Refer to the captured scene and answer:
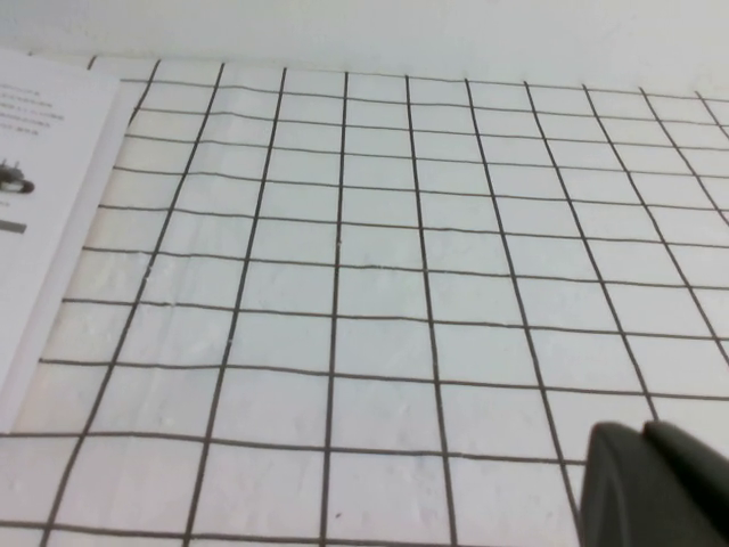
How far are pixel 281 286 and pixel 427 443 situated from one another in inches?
4.56

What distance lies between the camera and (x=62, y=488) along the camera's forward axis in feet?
0.851

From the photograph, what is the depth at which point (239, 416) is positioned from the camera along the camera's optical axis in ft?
0.958

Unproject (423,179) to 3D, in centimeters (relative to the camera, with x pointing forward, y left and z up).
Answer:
(44.8, -3.9, 7.1)

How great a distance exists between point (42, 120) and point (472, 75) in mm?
323

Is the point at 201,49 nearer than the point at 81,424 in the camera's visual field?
No

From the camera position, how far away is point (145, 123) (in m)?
0.464

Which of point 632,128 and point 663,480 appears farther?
point 632,128

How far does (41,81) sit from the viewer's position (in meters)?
0.450

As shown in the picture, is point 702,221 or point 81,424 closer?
point 81,424

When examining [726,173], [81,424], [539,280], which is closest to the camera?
[81,424]

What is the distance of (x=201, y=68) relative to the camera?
53.0cm

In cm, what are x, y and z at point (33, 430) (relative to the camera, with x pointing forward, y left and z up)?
(27.7, 13.1, -5.6)

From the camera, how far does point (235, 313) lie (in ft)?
1.109

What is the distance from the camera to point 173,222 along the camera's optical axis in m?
0.387

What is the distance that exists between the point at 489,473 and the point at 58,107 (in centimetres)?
34.2

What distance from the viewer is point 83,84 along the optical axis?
0.463 meters

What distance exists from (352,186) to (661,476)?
0.354 meters

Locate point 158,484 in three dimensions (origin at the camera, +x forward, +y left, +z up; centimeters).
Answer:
(26.5, 7.7, -7.5)

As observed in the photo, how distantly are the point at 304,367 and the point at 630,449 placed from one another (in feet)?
0.733

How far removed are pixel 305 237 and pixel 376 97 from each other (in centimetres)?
18.5

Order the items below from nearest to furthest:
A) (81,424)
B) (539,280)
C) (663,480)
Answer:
(663,480) < (81,424) < (539,280)

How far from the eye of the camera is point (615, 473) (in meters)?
0.099
